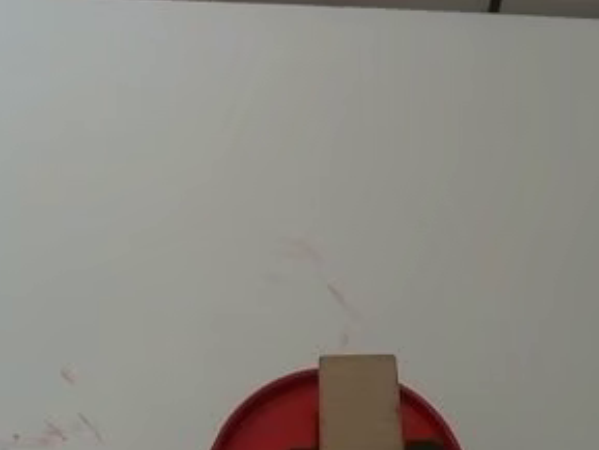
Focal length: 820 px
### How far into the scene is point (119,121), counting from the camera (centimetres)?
I'd estimate 28.1 centimetres.

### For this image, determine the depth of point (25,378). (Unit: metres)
The camera is 0.231 metres from point (25,378).

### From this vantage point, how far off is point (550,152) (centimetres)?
Point (550,152) sits about 28.3 centimetres away.

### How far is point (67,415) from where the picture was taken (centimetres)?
Depth: 22.6 centimetres.

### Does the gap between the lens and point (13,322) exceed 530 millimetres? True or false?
false

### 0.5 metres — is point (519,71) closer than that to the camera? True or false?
true

